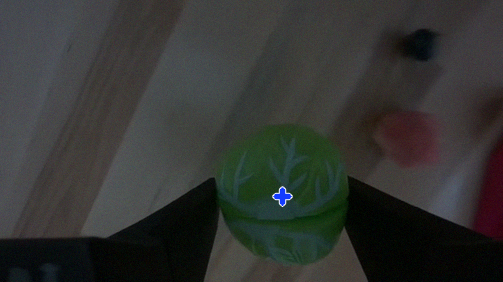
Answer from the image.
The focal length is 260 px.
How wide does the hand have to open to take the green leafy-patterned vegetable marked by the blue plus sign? ~0.048 metres
